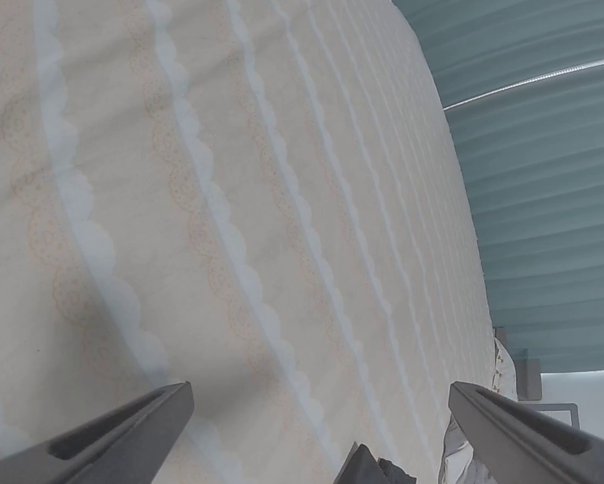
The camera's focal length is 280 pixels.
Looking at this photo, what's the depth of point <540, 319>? roughly 127.0 centimeters
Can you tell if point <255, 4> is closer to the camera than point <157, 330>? no
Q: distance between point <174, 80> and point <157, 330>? roughly 14.9 centimeters
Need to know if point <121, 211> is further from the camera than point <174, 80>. no
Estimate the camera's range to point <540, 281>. roughly 122.6 centimeters
